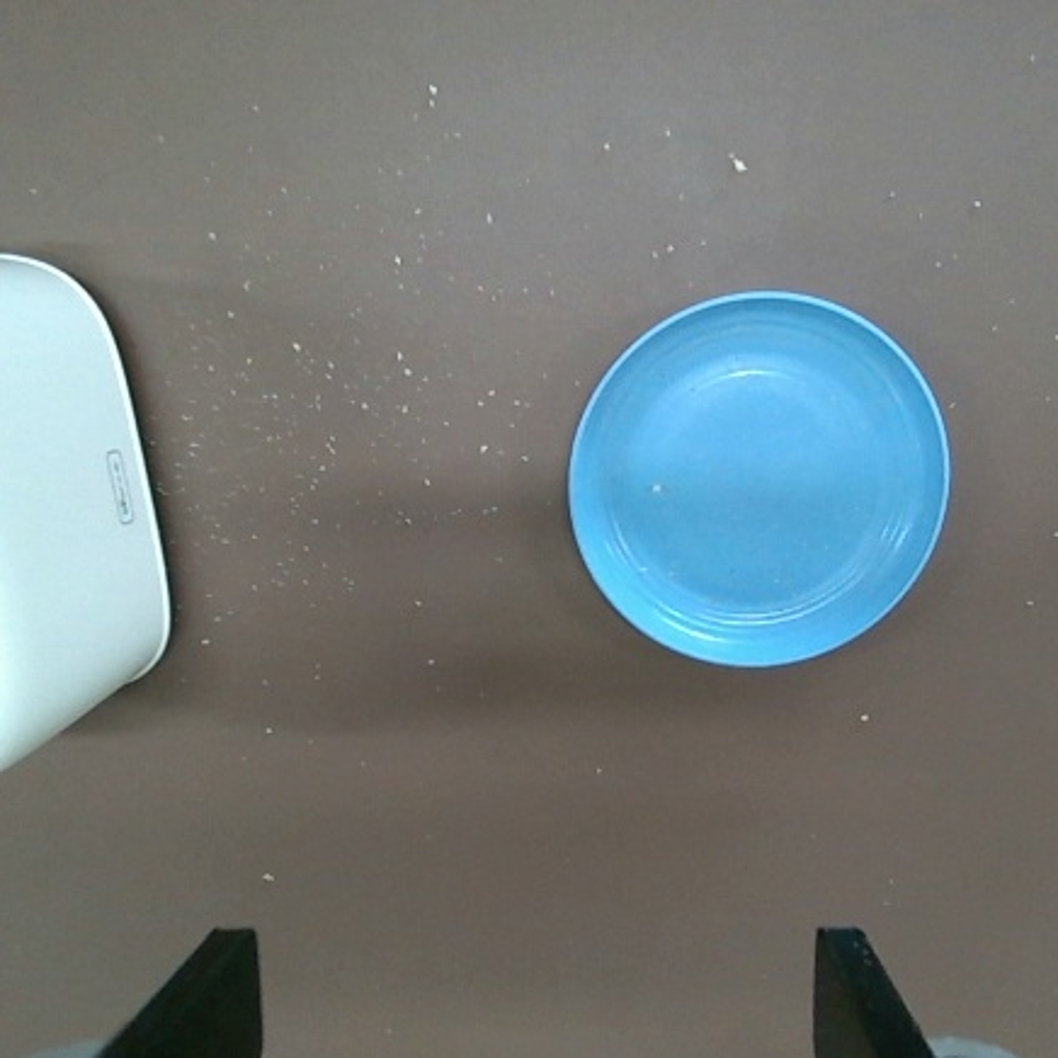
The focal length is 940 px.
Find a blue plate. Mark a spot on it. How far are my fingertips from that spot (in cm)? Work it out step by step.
Where the fingertips would meet: pixel (541, 947), depth: about 16.4 cm
Blue plate: pixel (763, 447), depth: about 50.0 cm
Ahead = object depth - fingertip depth = 50.0 - 16.4 = 33.6 cm
Right of the fingertips: about 9.7 cm
Down from the fingertips: about -13.9 cm
Total distance = sqrt(ahead^2 + right^2 + down^2) = sqrt(33.6^2 + 9.7^2 + (-13.9)^2) = 37.6 cm
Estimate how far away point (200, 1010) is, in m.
0.13
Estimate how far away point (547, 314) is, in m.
0.49
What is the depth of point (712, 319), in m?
0.47
